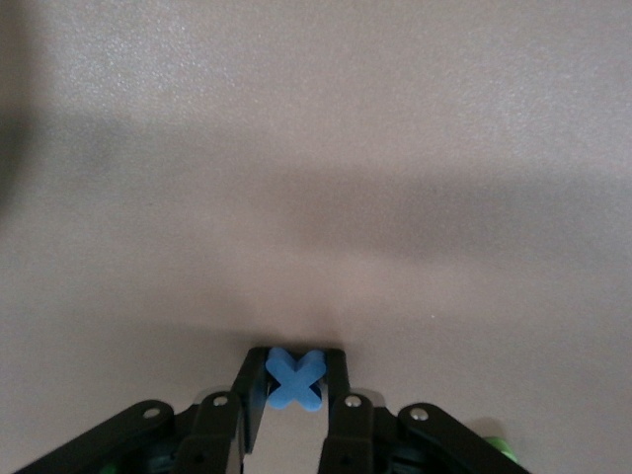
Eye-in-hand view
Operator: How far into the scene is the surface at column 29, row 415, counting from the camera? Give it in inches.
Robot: 6.6
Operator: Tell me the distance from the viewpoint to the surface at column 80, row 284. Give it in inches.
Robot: 5.9
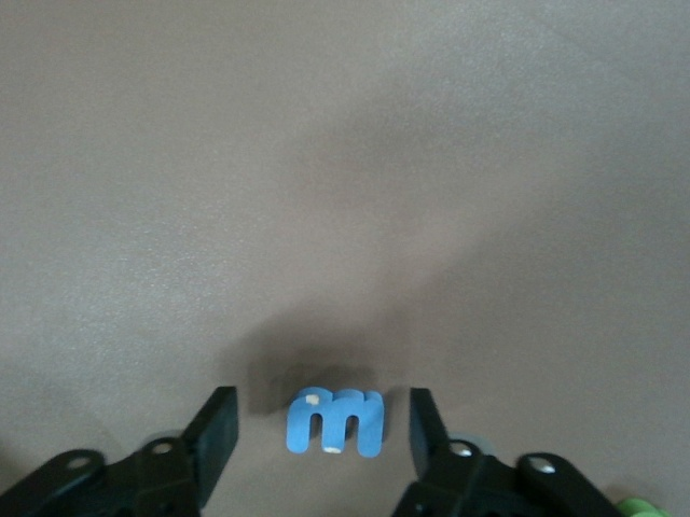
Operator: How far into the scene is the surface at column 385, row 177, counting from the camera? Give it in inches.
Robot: 6.0
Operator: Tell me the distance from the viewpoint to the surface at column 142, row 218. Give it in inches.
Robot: 6.1
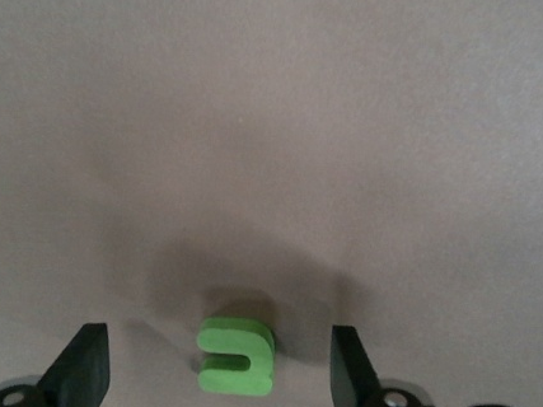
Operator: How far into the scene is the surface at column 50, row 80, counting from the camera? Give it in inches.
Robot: 5.6
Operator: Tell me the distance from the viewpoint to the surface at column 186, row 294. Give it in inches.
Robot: 6.3
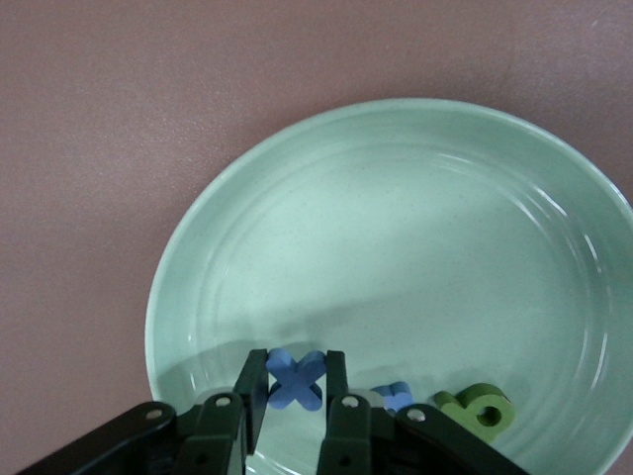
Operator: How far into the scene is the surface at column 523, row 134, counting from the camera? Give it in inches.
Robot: 5.0
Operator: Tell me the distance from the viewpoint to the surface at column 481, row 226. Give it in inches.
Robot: 6.2
